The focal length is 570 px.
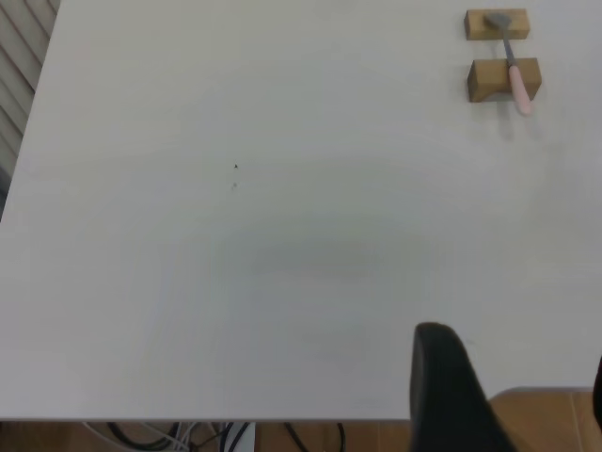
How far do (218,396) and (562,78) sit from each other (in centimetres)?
45.2

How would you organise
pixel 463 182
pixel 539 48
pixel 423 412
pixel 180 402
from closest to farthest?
pixel 423 412, pixel 180 402, pixel 463 182, pixel 539 48

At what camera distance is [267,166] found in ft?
1.829

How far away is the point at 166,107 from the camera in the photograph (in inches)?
23.33

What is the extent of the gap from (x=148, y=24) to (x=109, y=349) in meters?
0.362

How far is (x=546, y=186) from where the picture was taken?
534 mm

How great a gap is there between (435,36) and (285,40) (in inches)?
6.26

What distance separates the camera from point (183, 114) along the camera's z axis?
23.16 inches

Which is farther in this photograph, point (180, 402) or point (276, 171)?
point (276, 171)

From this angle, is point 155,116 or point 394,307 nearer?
point 394,307

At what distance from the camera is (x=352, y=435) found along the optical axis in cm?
113.7

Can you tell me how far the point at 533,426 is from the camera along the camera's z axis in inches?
45.42

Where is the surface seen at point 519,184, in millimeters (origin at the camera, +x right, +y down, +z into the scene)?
(197, -45, 537)

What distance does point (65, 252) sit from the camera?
52.8 cm

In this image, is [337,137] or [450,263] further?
[337,137]

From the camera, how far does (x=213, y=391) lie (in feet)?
1.543

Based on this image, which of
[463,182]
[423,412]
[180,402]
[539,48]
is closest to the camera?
[423,412]

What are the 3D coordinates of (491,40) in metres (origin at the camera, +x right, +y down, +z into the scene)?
(0.193, -0.202, 0.609)

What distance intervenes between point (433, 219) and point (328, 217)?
9.5 cm

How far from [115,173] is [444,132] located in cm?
32.3

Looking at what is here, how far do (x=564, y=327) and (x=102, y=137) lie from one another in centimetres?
46.3

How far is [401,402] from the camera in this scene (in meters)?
0.461

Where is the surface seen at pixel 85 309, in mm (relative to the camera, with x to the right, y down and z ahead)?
(-193, 66, 505)
